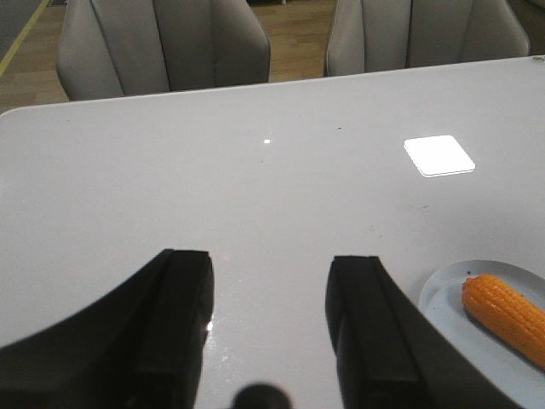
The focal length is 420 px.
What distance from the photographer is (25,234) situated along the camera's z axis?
0.57 meters

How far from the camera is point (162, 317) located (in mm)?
88

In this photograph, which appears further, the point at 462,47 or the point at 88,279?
the point at 462,47

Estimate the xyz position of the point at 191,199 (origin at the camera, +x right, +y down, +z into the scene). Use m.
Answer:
(-0.122, 0.021, 0.619)

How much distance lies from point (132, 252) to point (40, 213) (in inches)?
6.51

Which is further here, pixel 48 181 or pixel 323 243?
pixel 48 181

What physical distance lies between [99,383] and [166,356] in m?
0.01

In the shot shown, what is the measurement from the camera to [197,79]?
108.3 cm

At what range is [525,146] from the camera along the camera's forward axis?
2.294 ft

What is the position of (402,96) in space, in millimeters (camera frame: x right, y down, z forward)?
(251, -173, 816)

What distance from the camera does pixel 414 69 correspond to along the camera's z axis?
2.935 feet

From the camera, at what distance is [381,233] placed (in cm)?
56.6

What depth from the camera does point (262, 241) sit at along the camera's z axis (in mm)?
560

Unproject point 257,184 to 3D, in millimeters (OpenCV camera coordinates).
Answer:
(-24, -2, 641)

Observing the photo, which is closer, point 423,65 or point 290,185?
point 290,185

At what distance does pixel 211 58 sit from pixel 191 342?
1.04 metres

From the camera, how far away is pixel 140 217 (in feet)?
1.95

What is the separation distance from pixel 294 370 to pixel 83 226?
0.35 m

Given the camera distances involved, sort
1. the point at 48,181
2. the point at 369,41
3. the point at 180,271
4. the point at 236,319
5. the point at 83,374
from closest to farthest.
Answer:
the point at 83,374
the point at 180,271
the point at 236,319
the point at 48,181
the point at 369,41

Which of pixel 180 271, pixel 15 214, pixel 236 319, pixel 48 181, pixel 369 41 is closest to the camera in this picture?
pixel 180 271

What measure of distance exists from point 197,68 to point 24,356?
1.06 meters

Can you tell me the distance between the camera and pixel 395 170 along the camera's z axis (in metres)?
0.66

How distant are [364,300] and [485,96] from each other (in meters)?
0.84
